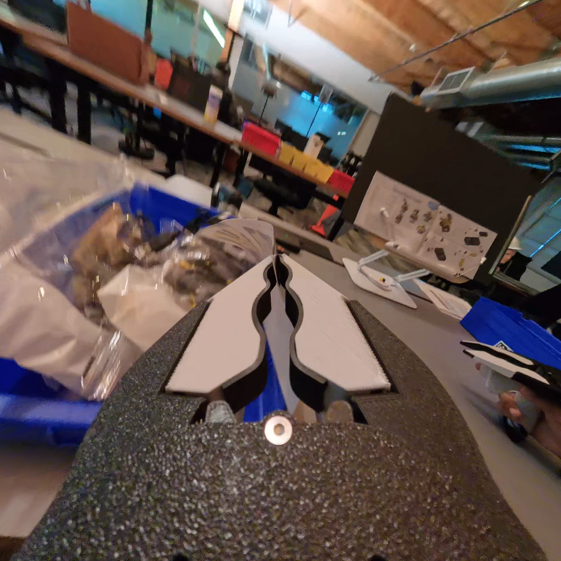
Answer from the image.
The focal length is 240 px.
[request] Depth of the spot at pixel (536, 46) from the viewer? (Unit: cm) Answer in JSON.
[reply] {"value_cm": 323.4}
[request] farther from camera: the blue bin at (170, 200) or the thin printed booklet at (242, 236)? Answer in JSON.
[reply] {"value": "blue bin"}
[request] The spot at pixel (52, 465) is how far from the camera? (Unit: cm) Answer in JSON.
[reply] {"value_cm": 16.3}
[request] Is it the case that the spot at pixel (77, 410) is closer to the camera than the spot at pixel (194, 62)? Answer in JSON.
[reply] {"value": true}
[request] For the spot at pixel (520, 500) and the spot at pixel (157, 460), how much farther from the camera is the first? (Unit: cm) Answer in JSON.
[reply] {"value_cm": 25.8}
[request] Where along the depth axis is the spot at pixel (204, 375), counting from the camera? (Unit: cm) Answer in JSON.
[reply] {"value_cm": 6.8}
